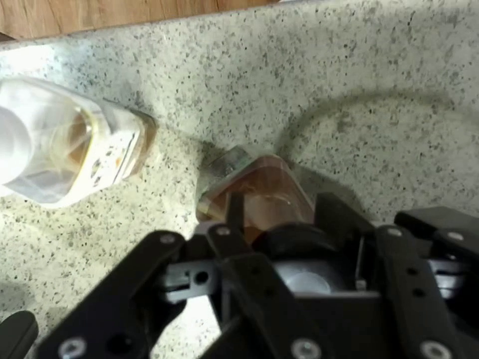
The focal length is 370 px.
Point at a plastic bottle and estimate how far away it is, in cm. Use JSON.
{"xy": [50, 142], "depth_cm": 16.2}
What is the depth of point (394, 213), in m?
0.352
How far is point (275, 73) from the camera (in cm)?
33.6
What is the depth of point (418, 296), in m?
0.088
